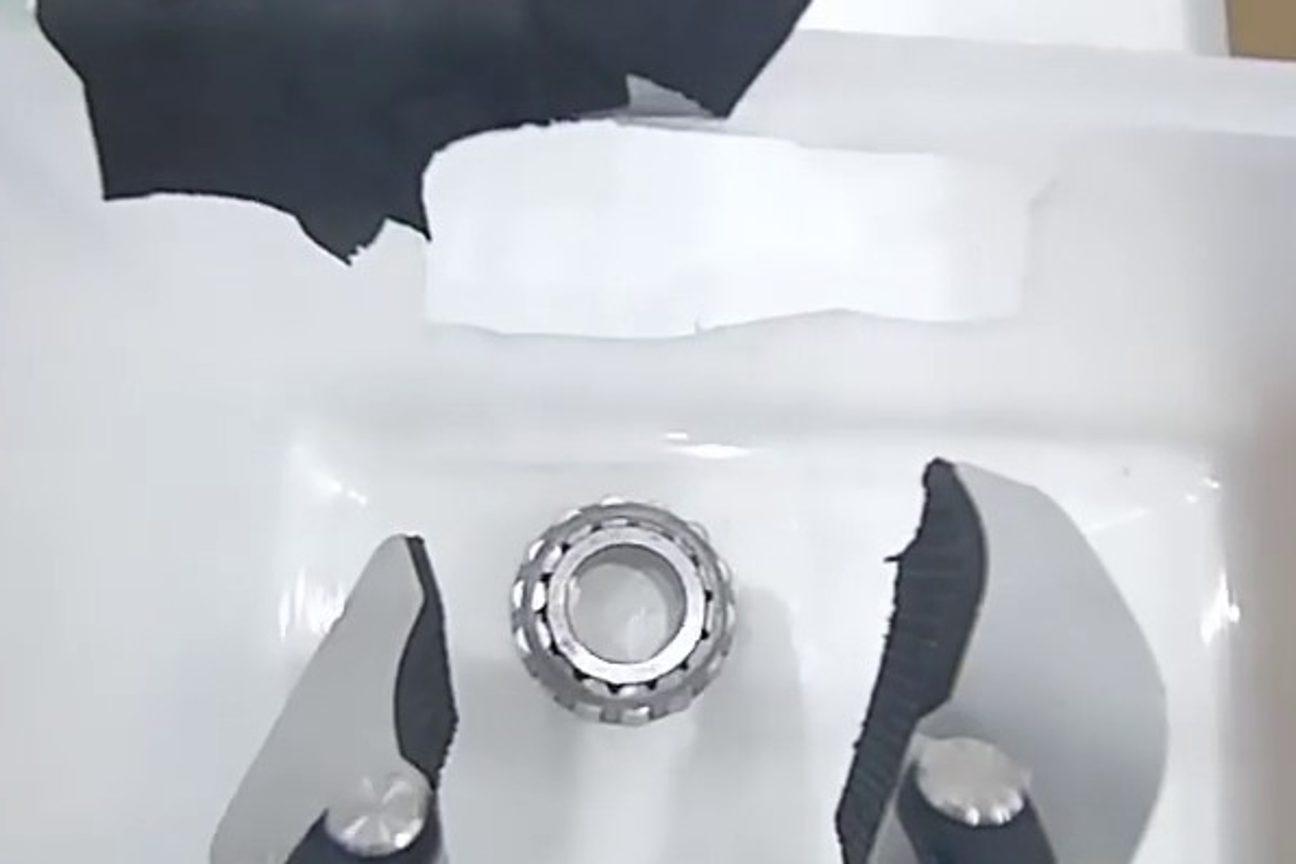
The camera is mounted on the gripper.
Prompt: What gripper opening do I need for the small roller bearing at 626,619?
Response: 3.5 cm

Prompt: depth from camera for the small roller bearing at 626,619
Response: 17.6 cm

